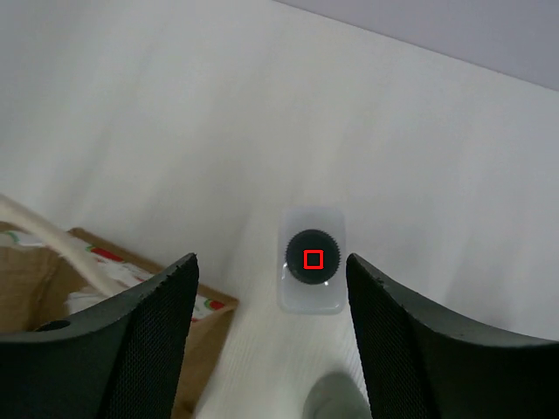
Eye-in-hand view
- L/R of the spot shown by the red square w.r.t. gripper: right
